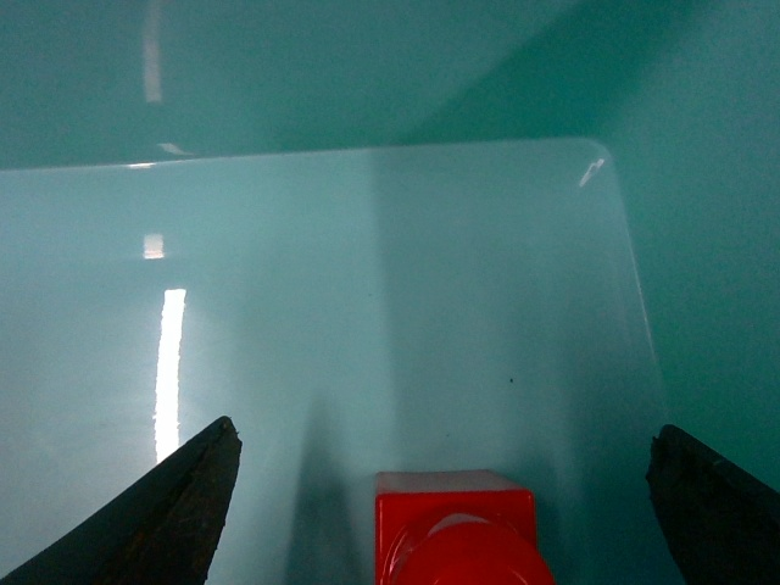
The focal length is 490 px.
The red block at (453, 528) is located 3 centimeters from the end effector's fingertips.
